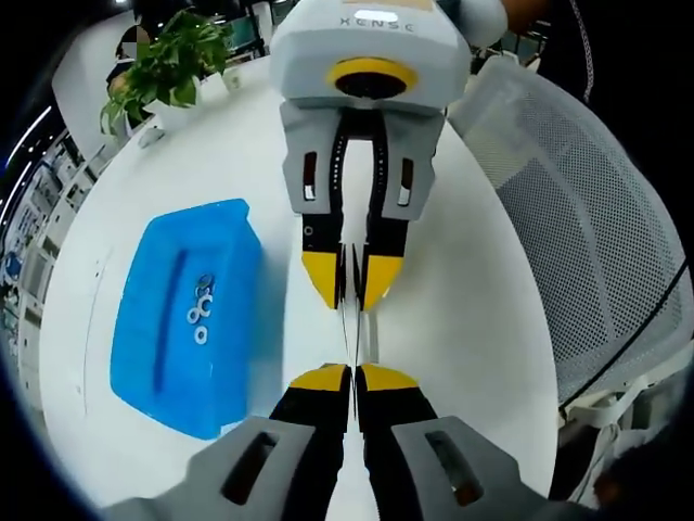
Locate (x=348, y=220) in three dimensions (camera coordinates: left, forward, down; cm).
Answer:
(0.3, 20.6, -3.6)

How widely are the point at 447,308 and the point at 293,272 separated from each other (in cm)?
12.5

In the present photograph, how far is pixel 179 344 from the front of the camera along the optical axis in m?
0.148

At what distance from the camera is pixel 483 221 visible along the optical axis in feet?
0.656

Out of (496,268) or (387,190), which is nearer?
(387,190)

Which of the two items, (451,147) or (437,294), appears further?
(451,147)

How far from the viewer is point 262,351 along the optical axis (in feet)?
0.493

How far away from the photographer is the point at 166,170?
0.297m

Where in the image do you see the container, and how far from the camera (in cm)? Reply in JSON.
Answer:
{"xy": [234, 314], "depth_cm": 13.5}

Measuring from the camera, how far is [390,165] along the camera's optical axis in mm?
109

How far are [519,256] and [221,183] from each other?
35.2cm

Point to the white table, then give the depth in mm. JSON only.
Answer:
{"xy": [454, 292], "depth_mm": 166}

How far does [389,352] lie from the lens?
0.148m

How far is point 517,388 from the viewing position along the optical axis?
0.399 ft

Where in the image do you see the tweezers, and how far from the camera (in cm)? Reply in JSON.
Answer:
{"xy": [355, 335], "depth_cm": 15.5}

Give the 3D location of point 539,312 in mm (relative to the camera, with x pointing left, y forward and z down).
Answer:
(-168, 150, 46)

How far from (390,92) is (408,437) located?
0.100 meters

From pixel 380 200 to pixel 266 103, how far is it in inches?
18.29

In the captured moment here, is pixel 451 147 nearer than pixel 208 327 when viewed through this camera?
No

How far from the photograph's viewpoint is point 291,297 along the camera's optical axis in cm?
17.1
